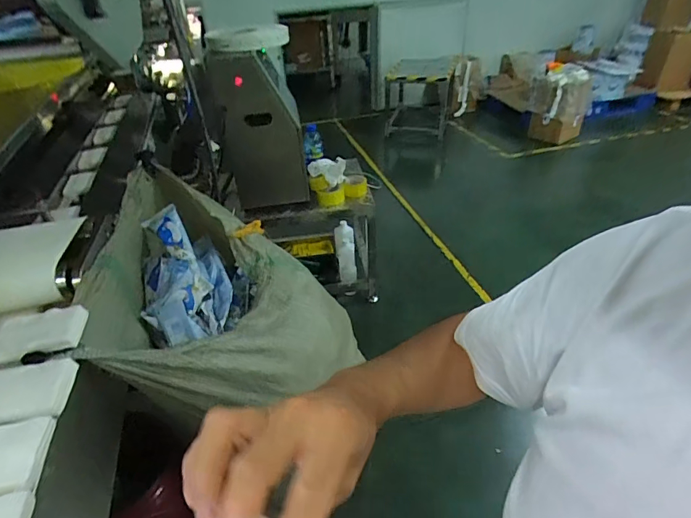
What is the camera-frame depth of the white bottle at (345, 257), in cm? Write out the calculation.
Opposite edges: (342, 220), (348, 286)
Actual size across the view ≈ 30.5 cm
Apparent size = √((348 − 342)² + (286 − 220)²) = 66 px
Focal length ≈ 430 px
Depth = focal length × actual size ÷ apparent size = 430 × 30.5 ÷ 66 = 198.7 cm
